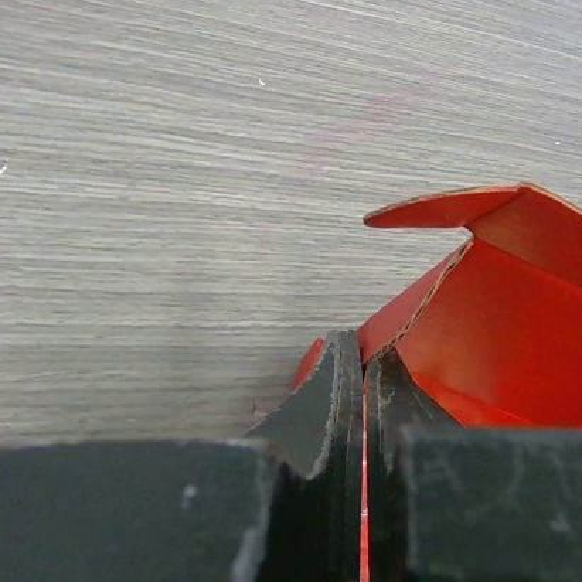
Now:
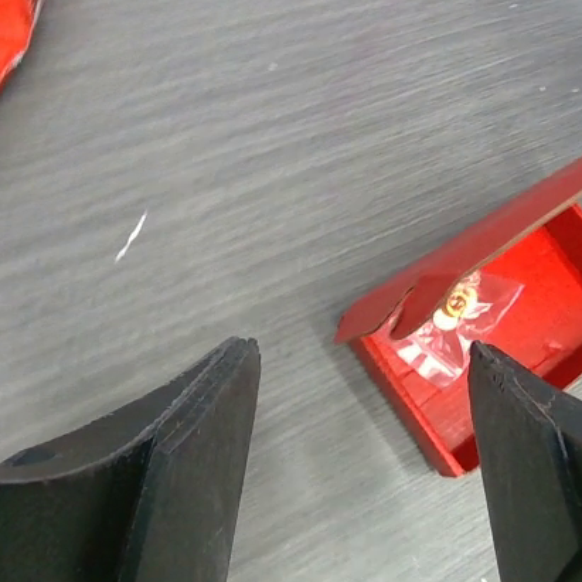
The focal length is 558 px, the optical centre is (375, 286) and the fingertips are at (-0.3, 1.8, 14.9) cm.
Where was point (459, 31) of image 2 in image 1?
[492, 141]
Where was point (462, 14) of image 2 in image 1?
[500, 127]
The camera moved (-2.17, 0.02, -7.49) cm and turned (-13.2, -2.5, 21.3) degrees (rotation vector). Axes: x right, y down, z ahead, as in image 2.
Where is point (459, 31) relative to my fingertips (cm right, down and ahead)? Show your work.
Same point in image 1: (492, 141)
Lens distortion: small
Without the rotation = (492, 141) rotated by (13.2, 2.5, -21.3) degrees = (437, -50)
Shift in y = -50 - 31 = -81 px
Pixels from centre = -50 - 286 = -336 px
Depth = (focal length * move down - pixels from centre * move ahead) / shift = (558 * 0.02 - (-336) * (-7.49)) / (-81) = (11.16 - 2516.64) / (-81) = -2505.48 / (-81) = 30.9 cm
Right of the camera = (x - centre x) * depth / focal length = (459 - 375) * 30.9 / 558 = 4.7 cm
Down from the camera = (y - centre y) * depth / focal length = (31 - 286) * 30.9 / 558 = -14.1 cm
Offset = (right, down, depth) - fingertips = (4.7, -14.1, 30.9) - (-0.3, 1.8, 14.9) = (5.0, -15.9, 16.0) cm
Would the fingertips close on that exact spot? no
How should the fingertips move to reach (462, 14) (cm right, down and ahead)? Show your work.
Same point in image 1: (500, 127)
Lens distortion: small
Without the rotation = (500, 127) rotated by (13.2, 2.5, -21.3) degrees = (440, -69)
Shift in y = -69 - 14 = -83 px
Pixels from centre = -69 - 286 = -355 px
Depth = (focal length * move down - pixels from centre * move ahead) / shift = (558 * 0.02 - (-355) * (-7.49)) / (-83) = (11.16 - 2658.95) / (-83) = -2647.79 / (-83) = 31.9 cm
Right of the camera: about 5.0 cm
Down from the camera: about -15.7 cm
Offset = (right, down, depth) - fingertips = (5.0, -15.7, 31.9) - (-0.3, 1.8, 14.9) = (5.3, -17.5, 17.0) cm
Would the fingertips close on that exact spot? no
